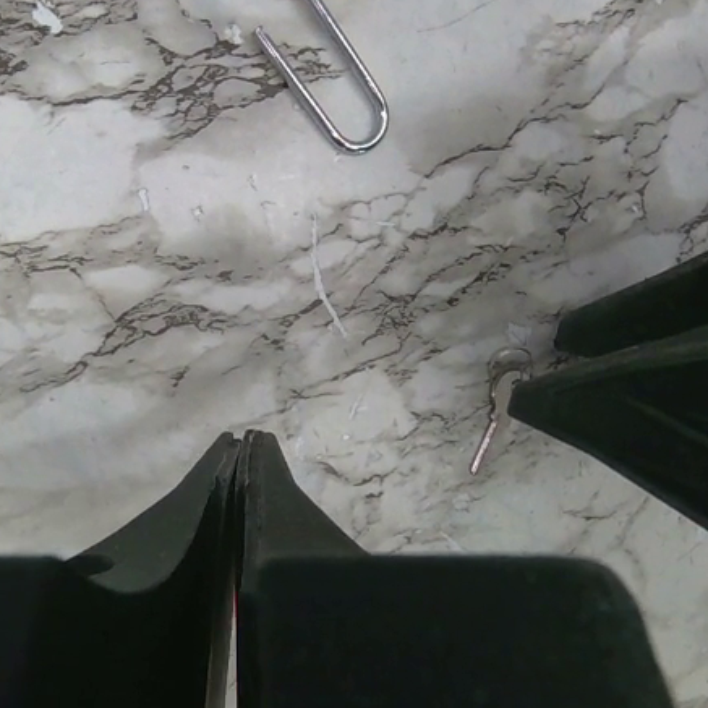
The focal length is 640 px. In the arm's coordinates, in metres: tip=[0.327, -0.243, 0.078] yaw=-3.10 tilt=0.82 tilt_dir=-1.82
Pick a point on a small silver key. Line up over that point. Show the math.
Small silver key: pixel (511, 365)
Going straight down, the gripper lands at: (192, 405)
Offset right in the picture ≈ 0.124 m
Offset up in the picture ≈ 0.010 m
Picture right, in the arm's axes = (cos(yaw), sin(yaw)) = (cos(-3.10), sin(-3.10)) = (-0.999, -0.042)
Picture up, in the arm's axes = (-sin(yaw), cos(yaw)) = (0.042, -0.999)
Move = offset right · picture right + offset up · picture up = 0.124 · (-0.999, -0.042) + 0.010 · (0.042, -0.999) = (-0.123, -0.015) m
New position = tip + move = (0.327, -0.243) + (-0.123, -0.015) = (0.204, -0.258) m
Distance to move = √((-0.123)² + (-0.015)²) = 0.124 m
Lined up already (within 0.02 m)? 0.124 ≥ 0.02, so no
